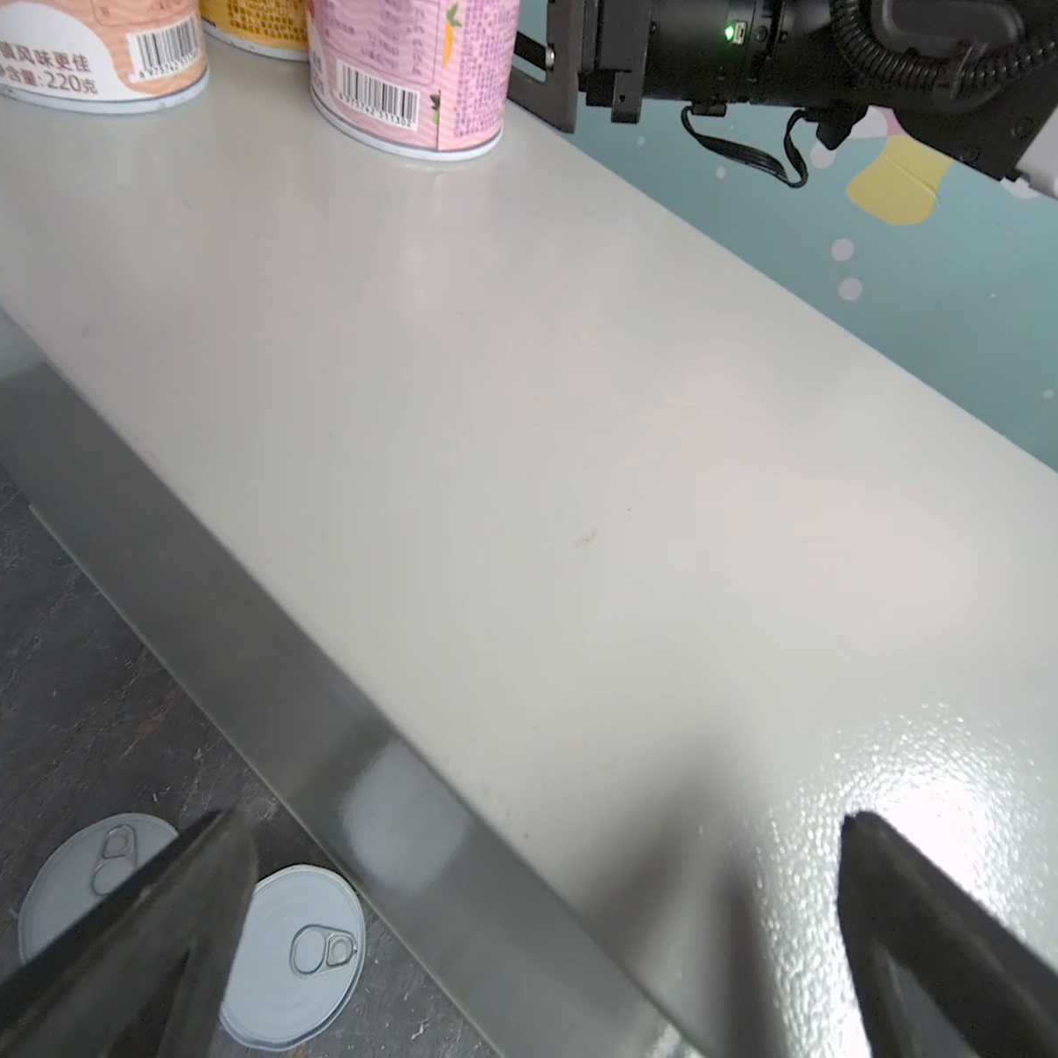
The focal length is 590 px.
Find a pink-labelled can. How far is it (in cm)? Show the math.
Pixel: (412, 63)
Edge pixels: (311, 80), (508, 80)
Size in pixels = 508 - 311 = 197 px
Real size ~ 7.0 cm
Distance = focal length * real size / size in pixels = 590 * 7.0 / 197 = 21.0 cm
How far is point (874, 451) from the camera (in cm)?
18.6
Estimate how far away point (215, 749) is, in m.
0.404
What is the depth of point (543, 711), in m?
0.114
